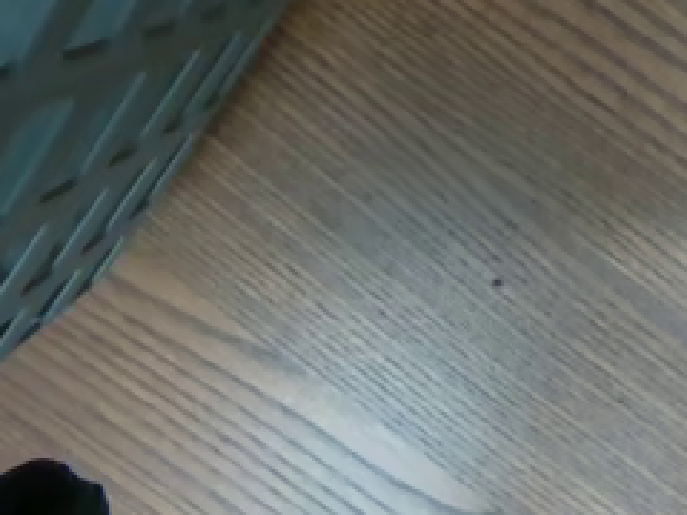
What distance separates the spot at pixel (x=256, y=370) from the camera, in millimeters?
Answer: 322
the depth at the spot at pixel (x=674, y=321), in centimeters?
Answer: 26.8
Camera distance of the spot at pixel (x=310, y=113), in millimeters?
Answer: 287
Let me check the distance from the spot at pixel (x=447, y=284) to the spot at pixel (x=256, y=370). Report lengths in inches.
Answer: 2.9
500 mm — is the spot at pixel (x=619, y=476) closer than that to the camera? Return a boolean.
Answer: True
